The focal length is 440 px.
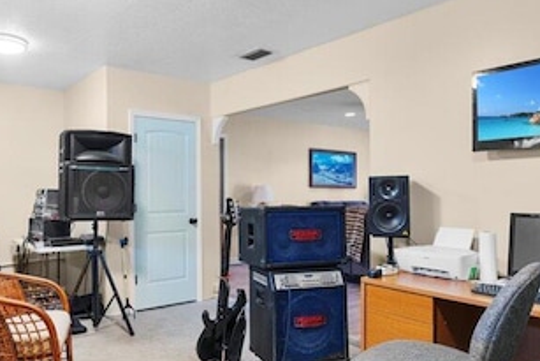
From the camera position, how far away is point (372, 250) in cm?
340

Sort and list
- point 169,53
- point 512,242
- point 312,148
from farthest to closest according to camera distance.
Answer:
1. point 312,148
2. point 169,53
3. point 512,242

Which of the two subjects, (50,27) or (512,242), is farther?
(50,27)

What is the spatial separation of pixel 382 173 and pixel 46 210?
309cm

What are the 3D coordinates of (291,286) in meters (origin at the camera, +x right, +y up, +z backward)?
(0.11, -0.63, -2.67)

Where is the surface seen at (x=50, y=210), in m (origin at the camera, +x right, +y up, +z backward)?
(-2.16, -0.29, -4.07)

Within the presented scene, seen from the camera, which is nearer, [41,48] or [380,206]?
[380,206]

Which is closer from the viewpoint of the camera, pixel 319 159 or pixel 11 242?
pixel 11 242

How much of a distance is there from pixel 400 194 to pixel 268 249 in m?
0.90

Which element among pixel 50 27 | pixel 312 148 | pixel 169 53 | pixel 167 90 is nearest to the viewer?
pixel 50 27

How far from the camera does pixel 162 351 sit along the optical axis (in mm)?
3185

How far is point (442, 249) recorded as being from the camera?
278 centimetres

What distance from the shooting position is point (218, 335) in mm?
2532

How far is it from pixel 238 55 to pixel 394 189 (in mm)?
1903

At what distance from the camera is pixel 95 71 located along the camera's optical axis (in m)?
4.24

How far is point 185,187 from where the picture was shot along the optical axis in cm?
463

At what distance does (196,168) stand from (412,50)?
2.43 meters

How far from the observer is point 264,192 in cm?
673

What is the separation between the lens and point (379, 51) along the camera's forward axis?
3391 mm

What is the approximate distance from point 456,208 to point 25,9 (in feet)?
10.1

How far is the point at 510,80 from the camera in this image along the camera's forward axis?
272 centimetres

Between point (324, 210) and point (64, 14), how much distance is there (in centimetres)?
219

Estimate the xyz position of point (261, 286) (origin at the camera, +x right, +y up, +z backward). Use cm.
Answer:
(-8, -67, -280)
